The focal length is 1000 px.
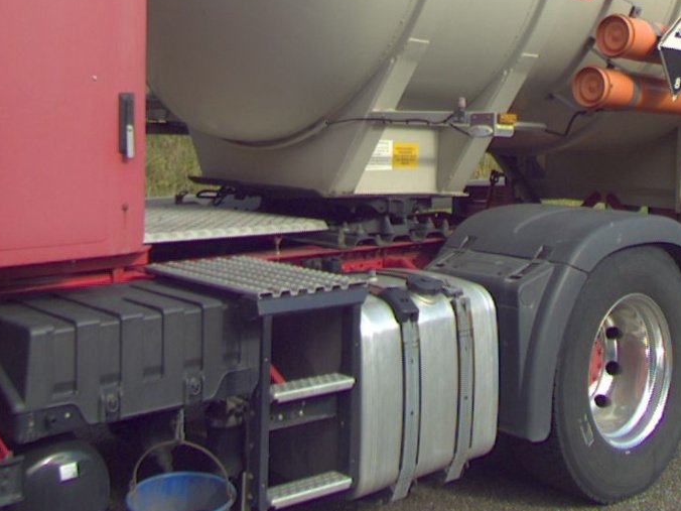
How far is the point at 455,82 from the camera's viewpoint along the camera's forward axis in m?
4.02

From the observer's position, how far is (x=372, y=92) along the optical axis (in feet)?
12.6

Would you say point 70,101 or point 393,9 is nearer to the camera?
point 70,101

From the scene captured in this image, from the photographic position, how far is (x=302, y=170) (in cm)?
421

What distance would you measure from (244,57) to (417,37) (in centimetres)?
70

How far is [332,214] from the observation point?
13.4ft

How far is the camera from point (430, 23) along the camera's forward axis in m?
3.60

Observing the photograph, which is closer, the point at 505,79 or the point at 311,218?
the point at 505,79

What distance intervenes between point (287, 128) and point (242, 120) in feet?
0.69

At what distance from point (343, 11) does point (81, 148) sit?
1197 millimetres

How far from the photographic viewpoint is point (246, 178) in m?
4.42

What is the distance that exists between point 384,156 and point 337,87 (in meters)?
0.36

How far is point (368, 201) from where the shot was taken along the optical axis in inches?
164

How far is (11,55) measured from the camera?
101 inches

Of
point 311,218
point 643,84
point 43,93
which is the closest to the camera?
point 43,93

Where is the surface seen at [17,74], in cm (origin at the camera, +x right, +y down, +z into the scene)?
(-85, -46, 259)

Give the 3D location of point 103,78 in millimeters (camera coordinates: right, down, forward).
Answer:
(-663, -478, 2760)

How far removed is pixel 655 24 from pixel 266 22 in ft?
5.18

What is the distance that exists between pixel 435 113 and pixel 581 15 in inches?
37.4

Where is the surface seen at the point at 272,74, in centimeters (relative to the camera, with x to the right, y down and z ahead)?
(-26, -67, 379)

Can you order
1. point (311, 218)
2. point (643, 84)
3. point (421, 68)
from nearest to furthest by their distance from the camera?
point (421, 68), point (643, 84), point (311, 218)

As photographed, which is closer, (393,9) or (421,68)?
(393,9)

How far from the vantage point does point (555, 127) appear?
485 centimetres
